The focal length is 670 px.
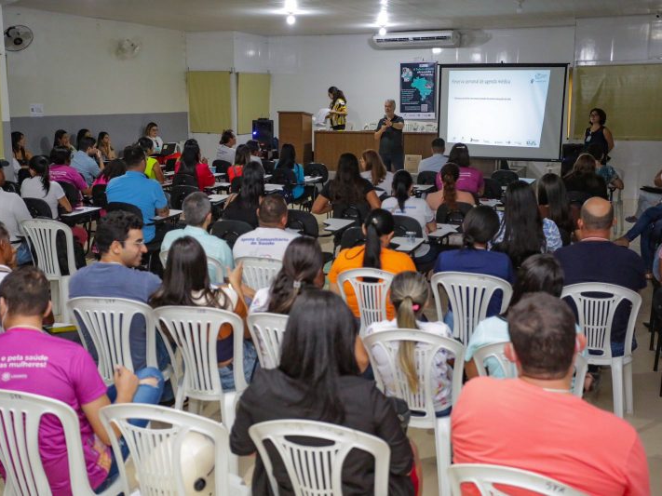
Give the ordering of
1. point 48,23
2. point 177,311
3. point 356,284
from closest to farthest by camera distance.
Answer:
point 177,311 < point 356,284 < point 48,23

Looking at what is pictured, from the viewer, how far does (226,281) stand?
422 centimetres

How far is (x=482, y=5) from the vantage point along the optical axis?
1017 centimetres

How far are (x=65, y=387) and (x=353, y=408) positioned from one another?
1.01m

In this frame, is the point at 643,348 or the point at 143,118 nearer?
the point at 643,348

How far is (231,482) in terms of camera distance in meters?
2.46

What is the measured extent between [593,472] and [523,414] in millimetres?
215

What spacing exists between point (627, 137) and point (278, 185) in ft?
23.7

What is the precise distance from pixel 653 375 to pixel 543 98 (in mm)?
6853

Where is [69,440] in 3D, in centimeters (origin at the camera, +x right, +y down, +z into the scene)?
(-89, 65, 225)

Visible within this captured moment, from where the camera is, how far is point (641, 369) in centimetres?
479

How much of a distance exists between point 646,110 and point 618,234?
4.32m

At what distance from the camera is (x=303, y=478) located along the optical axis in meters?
2.07

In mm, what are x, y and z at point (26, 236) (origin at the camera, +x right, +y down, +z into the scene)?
(-2518, -92, 5484)

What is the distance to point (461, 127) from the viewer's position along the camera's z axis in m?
11.5

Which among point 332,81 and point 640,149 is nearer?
point 640,149

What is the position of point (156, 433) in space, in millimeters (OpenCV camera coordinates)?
(-542, 577, 2071)

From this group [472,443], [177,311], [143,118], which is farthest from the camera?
[143,118]

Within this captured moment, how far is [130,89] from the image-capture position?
13.0m

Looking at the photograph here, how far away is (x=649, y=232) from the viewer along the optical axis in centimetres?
644

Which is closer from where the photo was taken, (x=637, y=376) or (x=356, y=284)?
(x=356, y=284)

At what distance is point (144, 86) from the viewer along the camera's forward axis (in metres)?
13.5

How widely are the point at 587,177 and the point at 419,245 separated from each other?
8.84 feet
